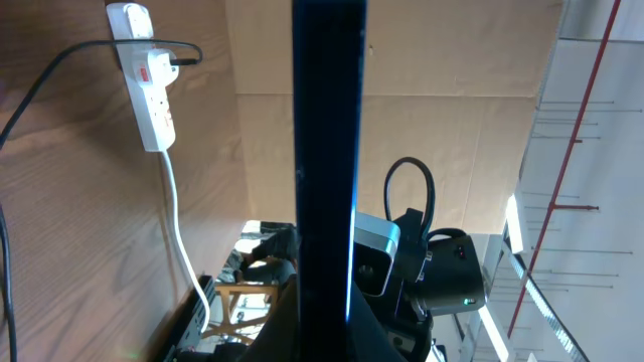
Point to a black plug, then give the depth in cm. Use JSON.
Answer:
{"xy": [185, 62], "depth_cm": 47.7}

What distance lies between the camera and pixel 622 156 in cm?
288.3

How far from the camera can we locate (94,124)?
40.3 cm

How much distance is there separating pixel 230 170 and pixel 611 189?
359.4cm

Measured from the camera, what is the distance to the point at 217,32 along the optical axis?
771mm

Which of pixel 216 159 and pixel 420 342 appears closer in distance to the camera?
pixel 420 342

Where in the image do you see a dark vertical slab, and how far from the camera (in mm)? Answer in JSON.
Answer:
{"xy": [327, 151], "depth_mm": 55}

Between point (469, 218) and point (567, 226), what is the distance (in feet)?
9.775

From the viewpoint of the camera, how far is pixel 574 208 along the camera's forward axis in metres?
3.105

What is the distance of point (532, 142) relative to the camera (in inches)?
118.09

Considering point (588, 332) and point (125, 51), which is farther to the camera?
point (588, 332)

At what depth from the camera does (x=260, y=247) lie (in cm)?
206.1

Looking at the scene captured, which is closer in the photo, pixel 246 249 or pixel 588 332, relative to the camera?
pixel 246 249

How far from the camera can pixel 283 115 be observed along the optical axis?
0.913 meters

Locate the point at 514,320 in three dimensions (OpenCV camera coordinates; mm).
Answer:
(2097, 1531, 3567)

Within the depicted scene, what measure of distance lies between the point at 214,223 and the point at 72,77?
46.8 centimetres

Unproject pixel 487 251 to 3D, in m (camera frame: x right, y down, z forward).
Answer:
(1.747, 0.755, 3.482)

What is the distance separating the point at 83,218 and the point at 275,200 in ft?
2.182

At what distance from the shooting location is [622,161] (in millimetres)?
2894
